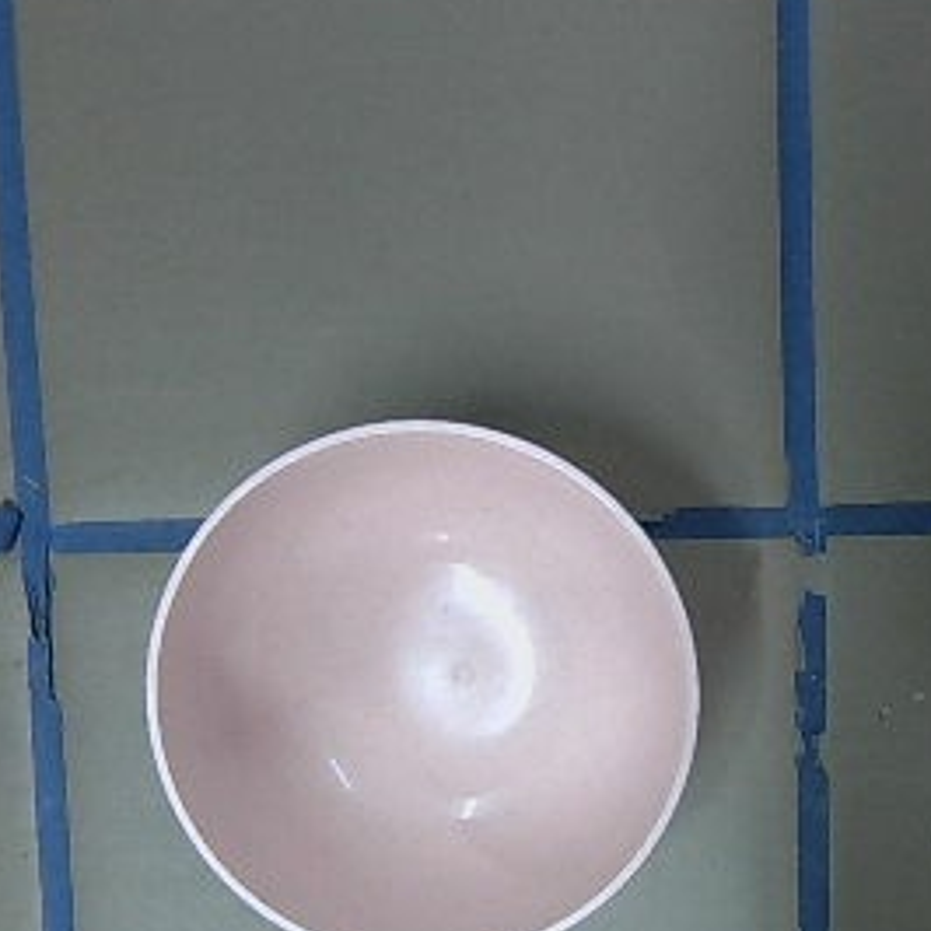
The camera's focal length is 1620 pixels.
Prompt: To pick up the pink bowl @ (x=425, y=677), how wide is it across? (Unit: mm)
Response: 148

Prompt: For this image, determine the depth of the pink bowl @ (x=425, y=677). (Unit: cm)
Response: 49.8

